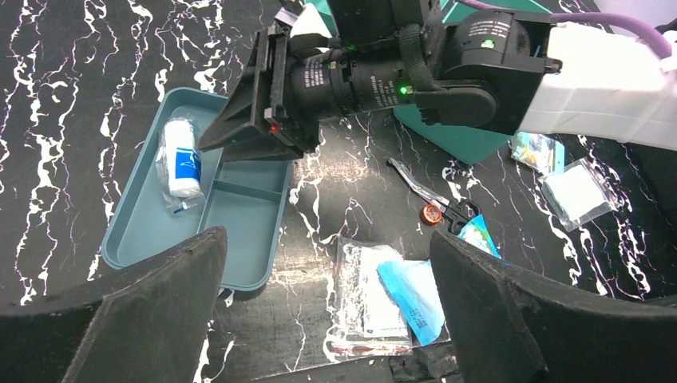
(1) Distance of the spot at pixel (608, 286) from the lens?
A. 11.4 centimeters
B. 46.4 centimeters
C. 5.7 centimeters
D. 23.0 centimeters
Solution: B
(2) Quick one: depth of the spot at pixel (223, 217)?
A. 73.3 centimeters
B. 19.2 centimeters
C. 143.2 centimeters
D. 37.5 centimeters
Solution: D
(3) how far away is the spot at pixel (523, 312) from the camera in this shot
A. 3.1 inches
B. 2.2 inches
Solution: A
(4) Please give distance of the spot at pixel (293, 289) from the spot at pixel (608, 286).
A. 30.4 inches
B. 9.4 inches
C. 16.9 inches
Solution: C
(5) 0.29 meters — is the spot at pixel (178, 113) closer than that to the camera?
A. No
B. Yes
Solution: A
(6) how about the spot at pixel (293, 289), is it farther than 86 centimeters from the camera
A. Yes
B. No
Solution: B
